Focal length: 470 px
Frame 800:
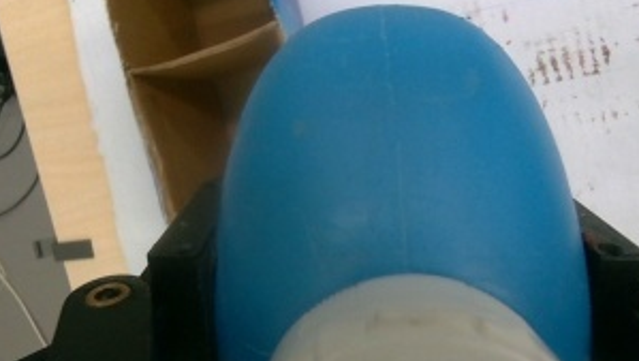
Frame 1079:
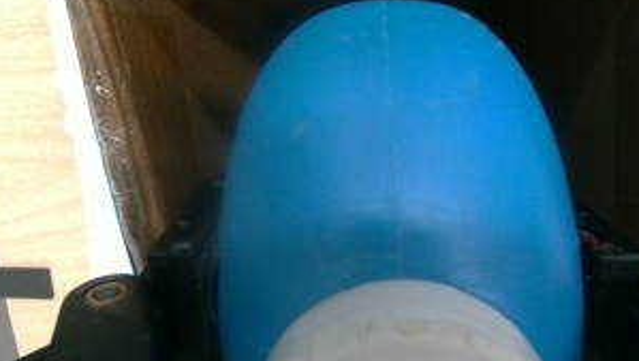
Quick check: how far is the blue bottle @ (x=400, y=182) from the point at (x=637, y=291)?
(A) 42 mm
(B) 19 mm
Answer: A
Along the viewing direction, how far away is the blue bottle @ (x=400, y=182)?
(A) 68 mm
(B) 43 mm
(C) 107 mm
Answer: A
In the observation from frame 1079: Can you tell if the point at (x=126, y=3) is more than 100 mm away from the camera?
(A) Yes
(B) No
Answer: B
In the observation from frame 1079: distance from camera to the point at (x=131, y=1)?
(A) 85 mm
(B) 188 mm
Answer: A
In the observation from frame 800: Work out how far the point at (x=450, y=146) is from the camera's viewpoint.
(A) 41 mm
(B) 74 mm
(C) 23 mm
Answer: B
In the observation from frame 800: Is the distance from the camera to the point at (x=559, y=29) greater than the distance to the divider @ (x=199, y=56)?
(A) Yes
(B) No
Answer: A
